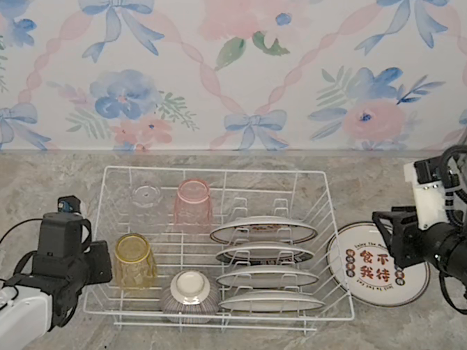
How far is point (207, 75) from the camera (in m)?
1.100
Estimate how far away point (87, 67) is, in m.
1.085
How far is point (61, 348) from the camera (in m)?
0.929
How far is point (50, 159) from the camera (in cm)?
122.5
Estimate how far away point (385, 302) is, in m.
0.969
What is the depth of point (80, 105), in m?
1.160
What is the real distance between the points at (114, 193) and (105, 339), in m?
0.349
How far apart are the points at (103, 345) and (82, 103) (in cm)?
53.4
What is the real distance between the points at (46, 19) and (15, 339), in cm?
67.5
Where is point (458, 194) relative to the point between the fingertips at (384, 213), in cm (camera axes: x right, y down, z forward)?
3.9, -2.5, -14.0
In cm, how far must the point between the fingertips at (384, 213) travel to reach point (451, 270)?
16.4
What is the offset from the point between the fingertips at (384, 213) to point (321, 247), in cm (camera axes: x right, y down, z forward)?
-4.6, 6.7, 19.0
